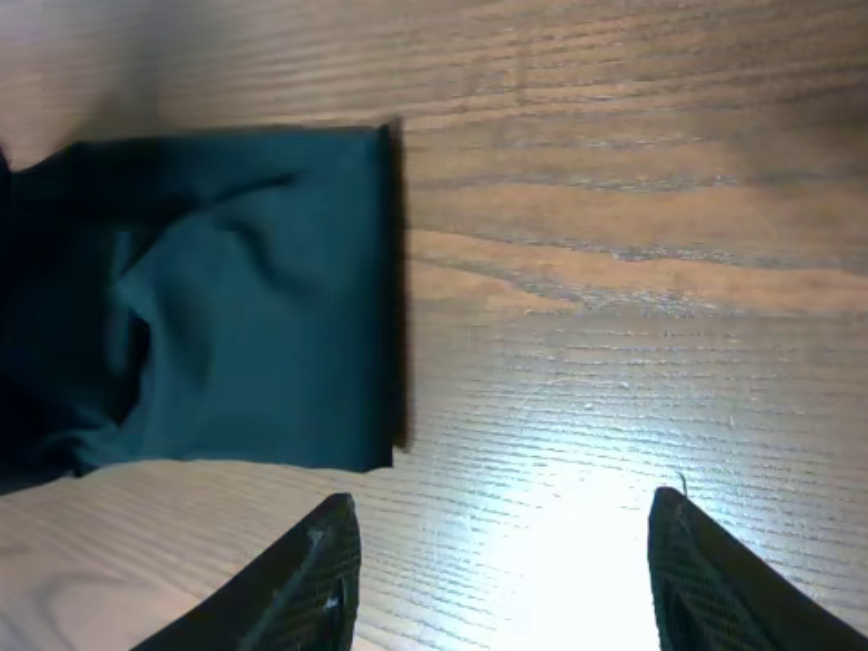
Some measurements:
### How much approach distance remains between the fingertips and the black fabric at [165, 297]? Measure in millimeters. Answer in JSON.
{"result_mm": 223}

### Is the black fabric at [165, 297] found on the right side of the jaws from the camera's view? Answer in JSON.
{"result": false}

